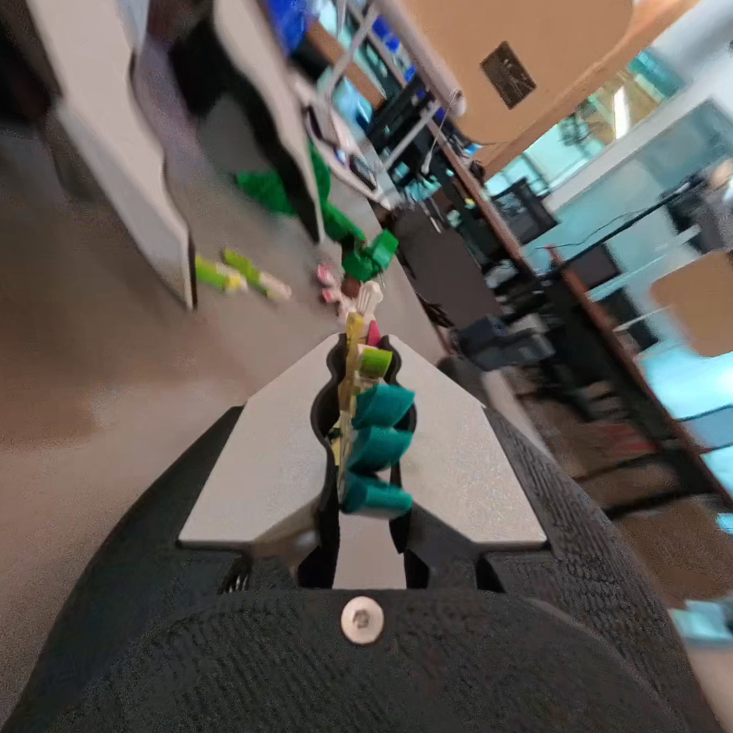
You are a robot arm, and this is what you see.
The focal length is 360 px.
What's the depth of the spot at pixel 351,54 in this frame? About 0.530m
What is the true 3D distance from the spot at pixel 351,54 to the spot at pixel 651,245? About 3.645m
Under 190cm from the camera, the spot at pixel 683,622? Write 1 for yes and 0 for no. 0
